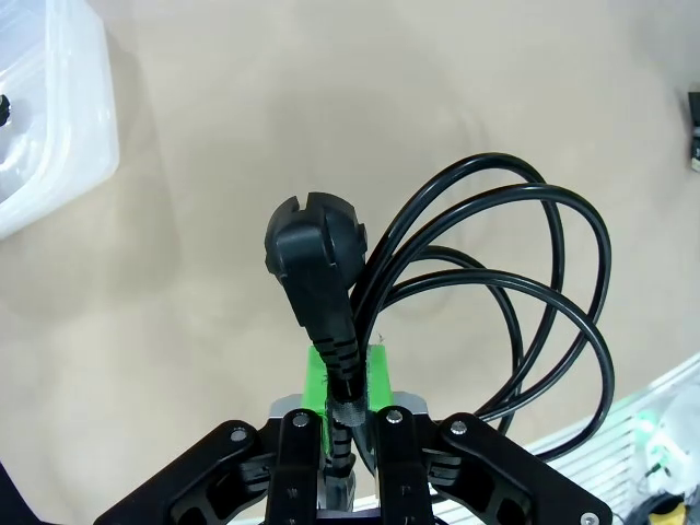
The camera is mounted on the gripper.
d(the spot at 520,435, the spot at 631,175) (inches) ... 10.7
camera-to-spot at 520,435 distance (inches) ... 13.1
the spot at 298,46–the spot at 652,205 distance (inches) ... 14.1
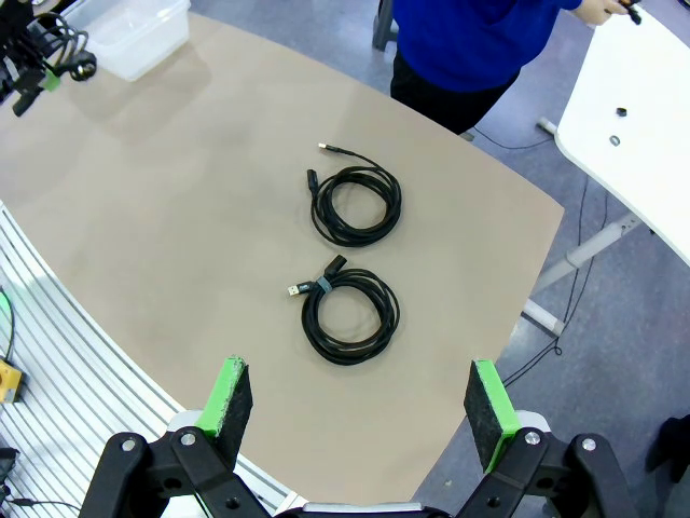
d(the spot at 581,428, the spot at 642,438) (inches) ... 16.1
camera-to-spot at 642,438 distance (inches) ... 51.2
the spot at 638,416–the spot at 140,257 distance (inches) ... 77.6
